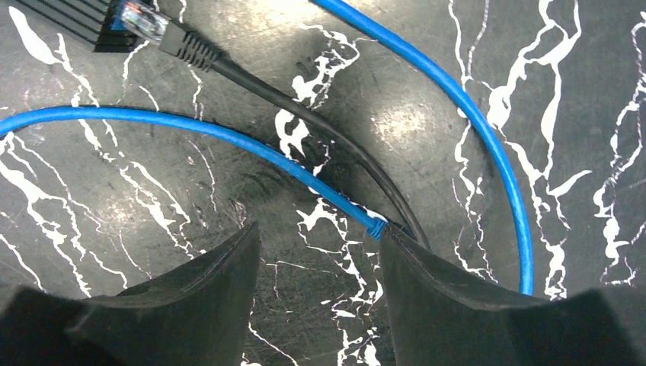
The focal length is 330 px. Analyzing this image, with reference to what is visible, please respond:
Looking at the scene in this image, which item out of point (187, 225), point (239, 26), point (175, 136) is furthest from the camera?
point (187, 225)

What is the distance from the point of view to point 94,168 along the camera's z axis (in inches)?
6.96

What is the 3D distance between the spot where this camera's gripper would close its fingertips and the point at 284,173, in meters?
0.041

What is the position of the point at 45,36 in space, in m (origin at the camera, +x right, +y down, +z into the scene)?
(-0.128, -0.069, 0.150)

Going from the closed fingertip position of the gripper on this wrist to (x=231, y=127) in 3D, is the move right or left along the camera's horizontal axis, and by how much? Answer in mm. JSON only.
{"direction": "left", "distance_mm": 39}

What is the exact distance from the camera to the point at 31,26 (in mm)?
149

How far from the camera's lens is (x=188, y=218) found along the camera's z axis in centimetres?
19.0

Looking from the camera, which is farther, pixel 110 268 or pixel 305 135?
pixel 110 268

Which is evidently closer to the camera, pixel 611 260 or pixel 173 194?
pixel 173 194

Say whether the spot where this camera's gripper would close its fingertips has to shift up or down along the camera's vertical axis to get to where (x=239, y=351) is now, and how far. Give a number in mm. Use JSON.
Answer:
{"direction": "down", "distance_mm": 38}

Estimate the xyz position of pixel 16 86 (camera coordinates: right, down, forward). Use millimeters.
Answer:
(-149, -49, 159)

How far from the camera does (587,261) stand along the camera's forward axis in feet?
0.679

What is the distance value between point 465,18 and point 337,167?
0.092 meters

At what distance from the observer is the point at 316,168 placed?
7.03 inches

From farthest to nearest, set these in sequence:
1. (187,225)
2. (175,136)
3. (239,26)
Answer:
(187,225) → (175,136) → (239,26)

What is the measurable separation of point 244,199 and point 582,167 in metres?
0.189

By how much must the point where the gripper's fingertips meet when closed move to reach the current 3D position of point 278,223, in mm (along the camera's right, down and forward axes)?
(-18, 4, 43)

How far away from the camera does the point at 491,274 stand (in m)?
0.210

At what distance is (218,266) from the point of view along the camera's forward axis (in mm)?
93

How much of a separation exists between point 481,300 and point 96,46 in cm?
15.6

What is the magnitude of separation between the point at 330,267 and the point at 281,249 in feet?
0.108

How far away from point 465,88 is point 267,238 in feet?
0.441

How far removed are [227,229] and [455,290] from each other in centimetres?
14.7

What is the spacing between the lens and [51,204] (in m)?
0.185

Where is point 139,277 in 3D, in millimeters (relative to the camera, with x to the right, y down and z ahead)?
(-116, 58, 206)

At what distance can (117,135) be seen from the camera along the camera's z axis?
17.0 centimetres

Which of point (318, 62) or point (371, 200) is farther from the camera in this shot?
point (371, 200)
